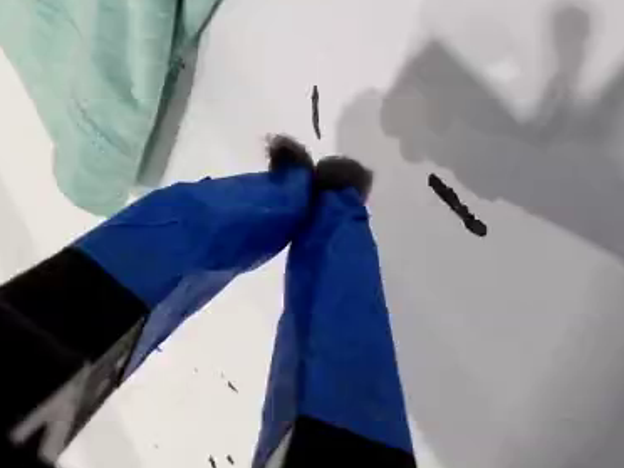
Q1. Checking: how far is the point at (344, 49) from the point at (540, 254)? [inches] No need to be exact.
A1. 2

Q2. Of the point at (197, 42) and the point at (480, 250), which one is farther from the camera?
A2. point at (197, 42)

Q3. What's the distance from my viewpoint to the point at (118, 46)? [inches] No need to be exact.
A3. 8

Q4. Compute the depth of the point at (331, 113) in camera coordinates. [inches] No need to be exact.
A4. 7

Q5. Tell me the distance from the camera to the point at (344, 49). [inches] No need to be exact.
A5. 7

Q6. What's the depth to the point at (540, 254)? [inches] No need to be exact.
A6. 6

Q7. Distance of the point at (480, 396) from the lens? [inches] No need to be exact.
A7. 6

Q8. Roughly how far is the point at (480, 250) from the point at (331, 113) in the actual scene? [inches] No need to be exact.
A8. 2

